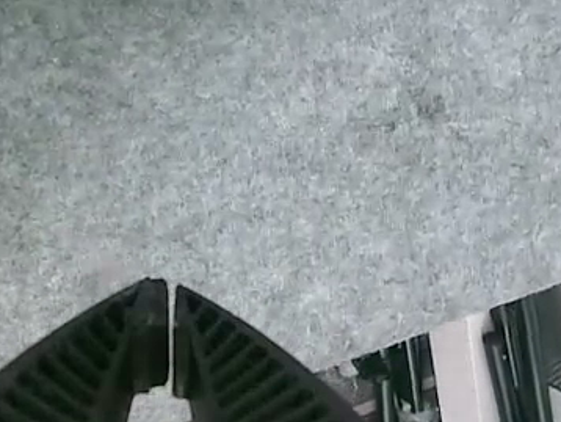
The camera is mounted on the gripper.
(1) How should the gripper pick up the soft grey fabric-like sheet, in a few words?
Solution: Pinch it gently at an edge
(2) Which has the larger depth value, the point seen at x=466, y=402 or point x=436, y=113?
Solution: Of the two, the point seen at x=466, y=402 and point x=436, y=113, the farther is the point seen at x=466, y=402.
(3) Need the farther of point x=292, y=258 and point x=533, y=350 from the camera.
Solution: Seen from the camera, of point x=292, y=258 and point x=533, y=350 the further one is point x=533, y=350.
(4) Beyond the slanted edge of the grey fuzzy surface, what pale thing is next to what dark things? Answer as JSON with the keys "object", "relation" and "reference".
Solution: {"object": "pale upright strip", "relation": "next to", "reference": "black bars"}
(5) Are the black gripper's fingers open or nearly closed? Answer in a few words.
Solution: Nearly closed
